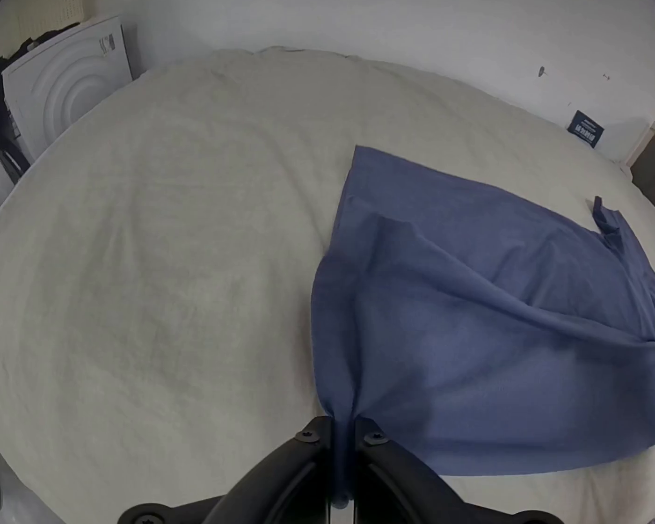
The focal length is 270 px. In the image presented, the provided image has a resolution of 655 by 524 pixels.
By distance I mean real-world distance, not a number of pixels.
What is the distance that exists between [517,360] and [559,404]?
2.65 inches

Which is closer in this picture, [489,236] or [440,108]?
[489,236]

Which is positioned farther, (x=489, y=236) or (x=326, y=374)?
(x=489, y=236)

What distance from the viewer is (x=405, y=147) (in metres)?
0.32

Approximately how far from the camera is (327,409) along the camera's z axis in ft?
0.46

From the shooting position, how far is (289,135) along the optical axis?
1.038 feet

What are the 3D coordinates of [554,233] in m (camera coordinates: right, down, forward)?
(0.284, -0.049, 0.256)

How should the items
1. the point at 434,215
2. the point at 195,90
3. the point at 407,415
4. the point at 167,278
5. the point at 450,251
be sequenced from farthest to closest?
the point at 195,90, the point at 434,215, the point at 450,251, the point at 167,278, the point at 407,415

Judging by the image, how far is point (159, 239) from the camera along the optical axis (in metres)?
0.21

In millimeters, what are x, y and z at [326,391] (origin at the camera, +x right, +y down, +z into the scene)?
(-2, 78, 147)

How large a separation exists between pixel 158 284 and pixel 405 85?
0.63m

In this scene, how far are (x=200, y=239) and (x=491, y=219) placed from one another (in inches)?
11.40

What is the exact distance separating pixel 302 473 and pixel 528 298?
9.49 inches

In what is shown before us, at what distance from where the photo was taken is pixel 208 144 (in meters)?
0.30

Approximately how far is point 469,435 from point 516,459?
0.05m

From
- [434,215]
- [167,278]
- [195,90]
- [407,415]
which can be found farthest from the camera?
[195,90]

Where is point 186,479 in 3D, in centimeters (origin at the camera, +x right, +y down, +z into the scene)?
(-9.2, 12.9, 11.2)

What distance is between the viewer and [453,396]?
0.15m

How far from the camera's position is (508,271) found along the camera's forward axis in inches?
8.46

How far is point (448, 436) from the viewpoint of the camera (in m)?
0.14

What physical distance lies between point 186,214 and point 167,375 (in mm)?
149

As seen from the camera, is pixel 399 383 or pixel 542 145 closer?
pixel 399 383

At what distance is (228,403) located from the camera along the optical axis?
14.3cm
